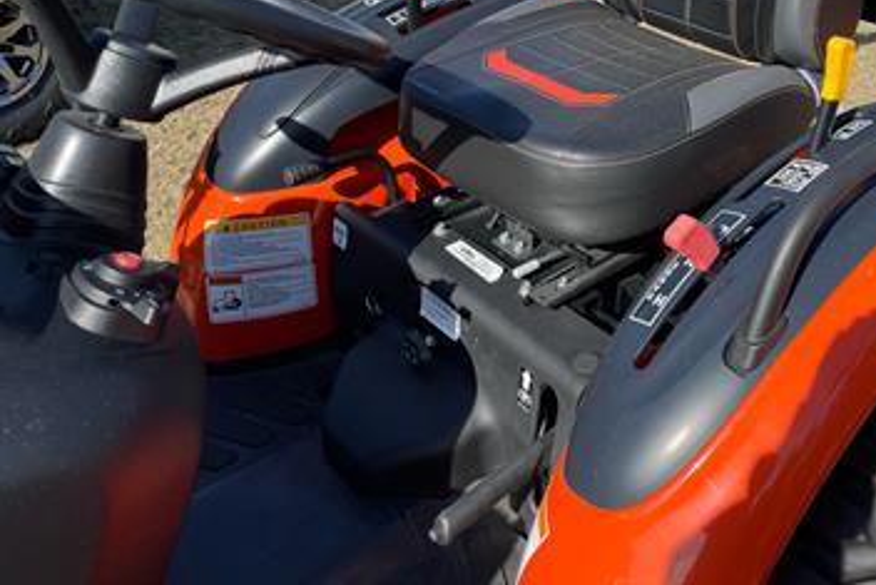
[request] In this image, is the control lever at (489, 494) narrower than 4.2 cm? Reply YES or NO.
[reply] YES
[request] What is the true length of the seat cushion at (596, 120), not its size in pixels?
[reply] It's about 51 cm long.
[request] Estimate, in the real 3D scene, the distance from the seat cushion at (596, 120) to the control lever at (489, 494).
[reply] About 48 cm, straight-line.
